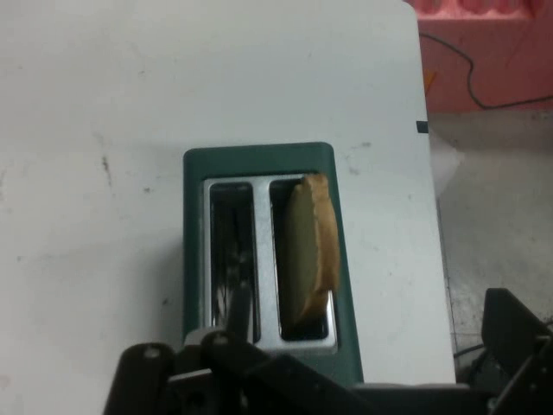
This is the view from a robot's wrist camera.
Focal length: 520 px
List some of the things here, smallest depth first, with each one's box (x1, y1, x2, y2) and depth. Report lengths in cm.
bread slice: [279, 174, 340, 332]; 36.7 cm
green toaster: [183, 143, 363, 386]; 44.7 cm
pink plastic container: [408, 0, 553, 112]; 113.3 cm

